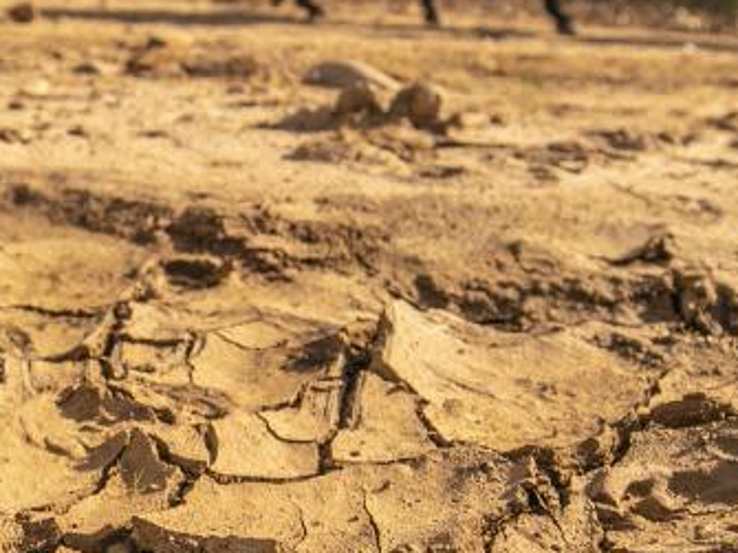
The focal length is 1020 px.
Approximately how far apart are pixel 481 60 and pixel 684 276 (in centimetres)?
329

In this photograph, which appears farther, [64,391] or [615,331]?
[615,331]

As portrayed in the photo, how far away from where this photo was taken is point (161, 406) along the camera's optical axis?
1691mm

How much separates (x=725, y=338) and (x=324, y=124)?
161cm

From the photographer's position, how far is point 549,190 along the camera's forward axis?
291cm

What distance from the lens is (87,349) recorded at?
74.2 inches

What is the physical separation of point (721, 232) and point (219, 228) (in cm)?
118

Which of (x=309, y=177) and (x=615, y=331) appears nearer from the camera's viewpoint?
(x=615, y=331)

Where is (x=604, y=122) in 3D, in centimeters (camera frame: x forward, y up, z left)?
(400, 56, -80)

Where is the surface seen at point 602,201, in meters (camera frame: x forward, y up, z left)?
(2.86, 0.19, -0.57)

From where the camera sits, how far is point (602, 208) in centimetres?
280

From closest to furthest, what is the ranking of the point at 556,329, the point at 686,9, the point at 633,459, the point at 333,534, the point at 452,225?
the point at 333,534, the point at 633,459, the point at 556,329, the point at 452,225, the point at 686,9

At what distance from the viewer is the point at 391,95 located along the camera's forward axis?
3888 millimetres

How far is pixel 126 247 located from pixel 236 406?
80cm

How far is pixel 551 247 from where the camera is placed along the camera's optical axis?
247 centimetres

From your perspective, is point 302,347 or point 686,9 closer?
point 302,347

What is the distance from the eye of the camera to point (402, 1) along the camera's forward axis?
29.3 ft

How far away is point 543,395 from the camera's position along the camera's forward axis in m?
1.87

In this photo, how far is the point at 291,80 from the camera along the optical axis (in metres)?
4.26

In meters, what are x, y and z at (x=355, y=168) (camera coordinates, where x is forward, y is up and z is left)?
(2.98, 0.31, 0.05)

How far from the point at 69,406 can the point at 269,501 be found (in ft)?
1.39

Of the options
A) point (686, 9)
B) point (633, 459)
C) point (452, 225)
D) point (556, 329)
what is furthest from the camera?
point (686, 9)

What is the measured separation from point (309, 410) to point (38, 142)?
169 cm
